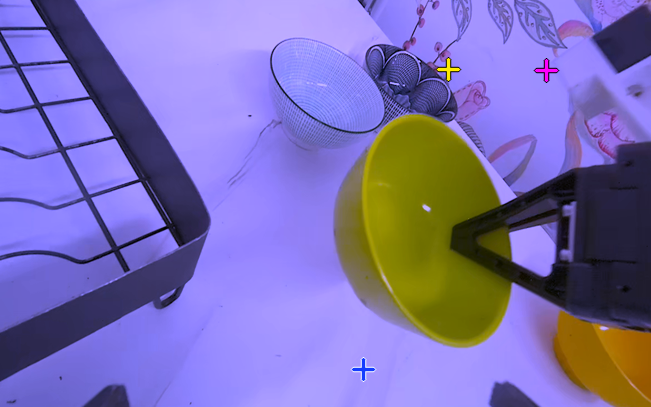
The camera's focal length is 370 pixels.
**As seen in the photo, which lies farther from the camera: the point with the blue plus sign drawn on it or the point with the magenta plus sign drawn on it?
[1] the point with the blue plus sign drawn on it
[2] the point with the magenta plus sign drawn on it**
[2] the point with the magenta plus sign drawn on it

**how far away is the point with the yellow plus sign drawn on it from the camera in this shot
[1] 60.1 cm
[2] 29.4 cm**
[1] 60.1 cm

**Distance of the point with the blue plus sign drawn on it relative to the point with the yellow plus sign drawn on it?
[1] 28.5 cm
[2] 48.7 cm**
[2] 48.7 cm

